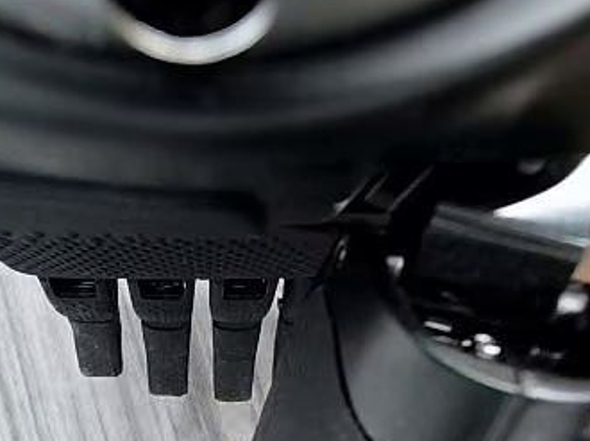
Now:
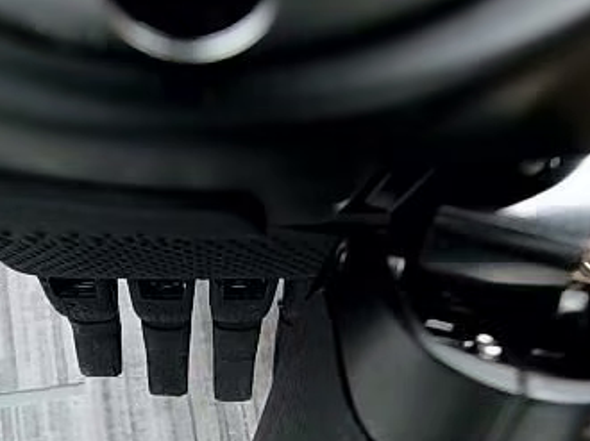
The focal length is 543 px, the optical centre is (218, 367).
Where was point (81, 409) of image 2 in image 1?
out of view
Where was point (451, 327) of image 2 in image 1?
on the gripper
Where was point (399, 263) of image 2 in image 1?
on the gripper
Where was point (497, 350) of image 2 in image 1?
on the gripper
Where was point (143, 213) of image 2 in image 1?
on the gripper
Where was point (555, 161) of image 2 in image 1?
on the gripper
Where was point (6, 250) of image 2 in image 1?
on the gripper
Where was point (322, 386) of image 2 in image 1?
on the gripper
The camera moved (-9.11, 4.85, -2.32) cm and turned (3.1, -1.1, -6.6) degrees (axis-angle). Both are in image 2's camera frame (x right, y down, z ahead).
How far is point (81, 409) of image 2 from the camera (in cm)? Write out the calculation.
Match in image 1: out of view, so can't triangulate
Depth by eye: about 61.5 cm
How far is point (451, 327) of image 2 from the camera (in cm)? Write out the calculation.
Match in image 1: it moves with the camera, so can't triangulate
Depth by eye: about 5.9 cm
